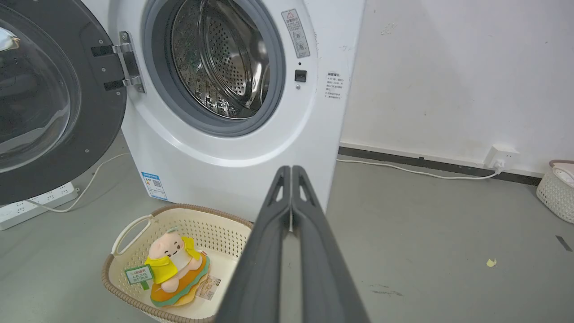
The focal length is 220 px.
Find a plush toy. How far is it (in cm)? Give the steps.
Pixel: (178, 264)
Edges: (172, 229), (184, 303)
Size in pixels = √((184 - 172)² + (303 - 229)²) = 75 px
Actual size ≈ 16.8 cm
Distance from the camera = focal length · actual size / size in pixels = 220 · 16.8 / 75 = 49.3 cm
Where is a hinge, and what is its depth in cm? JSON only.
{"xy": [122, 50], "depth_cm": 47.9}
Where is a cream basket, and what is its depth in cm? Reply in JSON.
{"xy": [220, 231], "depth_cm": 58.0}
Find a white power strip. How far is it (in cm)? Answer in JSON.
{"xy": [58, 198], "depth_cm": 75.4}
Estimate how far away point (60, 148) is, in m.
0.453
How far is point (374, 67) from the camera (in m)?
0.845
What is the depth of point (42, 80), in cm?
38.1
